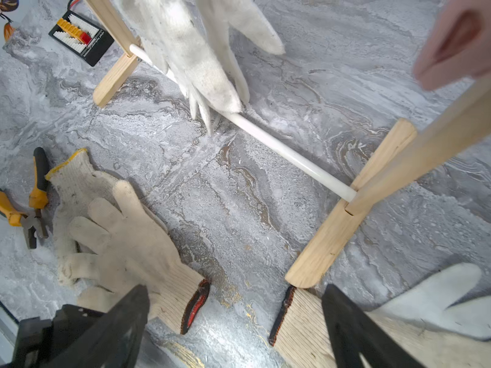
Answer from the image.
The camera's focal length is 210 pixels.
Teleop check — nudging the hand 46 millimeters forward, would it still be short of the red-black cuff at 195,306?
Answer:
yes
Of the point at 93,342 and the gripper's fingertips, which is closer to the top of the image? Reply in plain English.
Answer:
The gripper's fingertips are closer to the top edge than the point at 93,342.
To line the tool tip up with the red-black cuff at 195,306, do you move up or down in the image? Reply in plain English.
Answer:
Down in the wrist-cam view.
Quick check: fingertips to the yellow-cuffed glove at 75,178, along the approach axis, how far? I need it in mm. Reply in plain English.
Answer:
233 millimeters from the fingertips.
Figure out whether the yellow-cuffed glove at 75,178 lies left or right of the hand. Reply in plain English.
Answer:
Easy: left.
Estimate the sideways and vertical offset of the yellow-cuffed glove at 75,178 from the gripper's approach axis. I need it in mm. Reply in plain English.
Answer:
It's 262 millimeters to the left and 59 millimeters down.
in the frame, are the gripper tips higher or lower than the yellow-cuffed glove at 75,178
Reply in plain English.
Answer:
In the frame, the gripper tips appear lower than the yellow-cuffed glove at 75,178.
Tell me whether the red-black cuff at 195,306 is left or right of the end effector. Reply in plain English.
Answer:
I'd say left.
